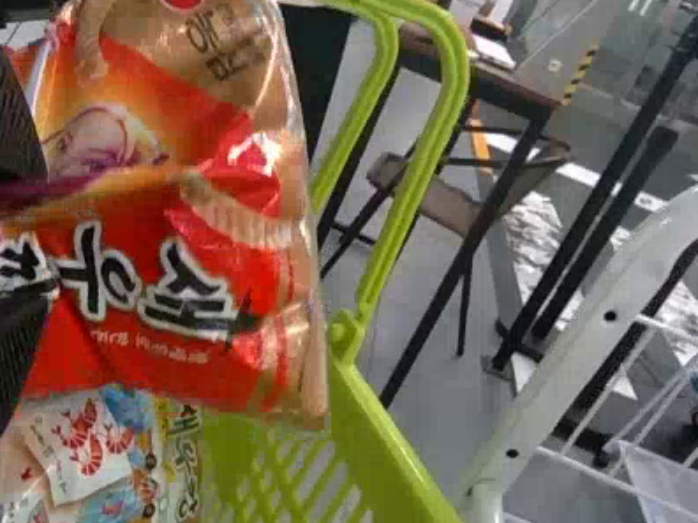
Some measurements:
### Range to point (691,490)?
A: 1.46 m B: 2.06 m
B

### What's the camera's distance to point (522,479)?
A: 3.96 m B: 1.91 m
B

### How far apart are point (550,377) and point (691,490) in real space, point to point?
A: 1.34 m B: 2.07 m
B

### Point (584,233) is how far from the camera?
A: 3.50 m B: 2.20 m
B

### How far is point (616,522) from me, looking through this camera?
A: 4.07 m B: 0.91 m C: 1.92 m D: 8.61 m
C

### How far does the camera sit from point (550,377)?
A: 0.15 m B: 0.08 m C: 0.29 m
C

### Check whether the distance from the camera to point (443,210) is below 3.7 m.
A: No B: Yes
B

